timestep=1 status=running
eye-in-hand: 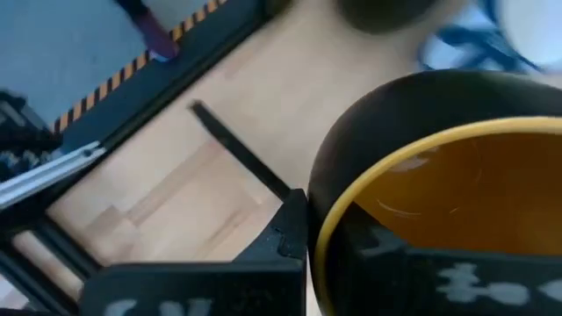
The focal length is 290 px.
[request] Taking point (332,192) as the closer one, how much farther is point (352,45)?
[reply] 21.1 centimetres
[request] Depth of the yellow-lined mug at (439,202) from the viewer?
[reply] 13.9 centimetres
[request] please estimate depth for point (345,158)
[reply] 8.3 centimetres
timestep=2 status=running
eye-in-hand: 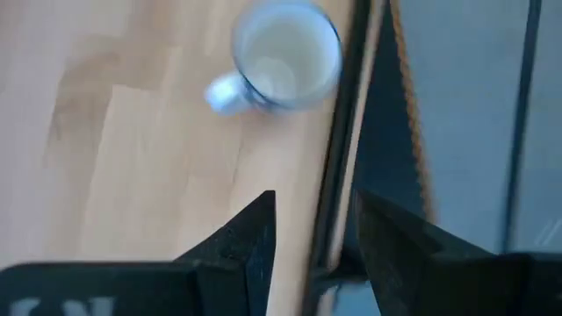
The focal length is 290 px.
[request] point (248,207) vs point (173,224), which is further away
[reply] Point (173,224)
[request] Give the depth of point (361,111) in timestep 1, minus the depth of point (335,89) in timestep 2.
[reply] -23.5 centimetres
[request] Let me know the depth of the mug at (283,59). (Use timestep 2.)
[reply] 21.9 centimetres
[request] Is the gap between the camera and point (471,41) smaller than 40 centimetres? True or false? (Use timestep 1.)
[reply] True
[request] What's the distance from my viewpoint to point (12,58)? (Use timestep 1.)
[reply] 111.1 centimetres
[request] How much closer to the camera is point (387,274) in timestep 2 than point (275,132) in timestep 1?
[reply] 19.9 centimetres
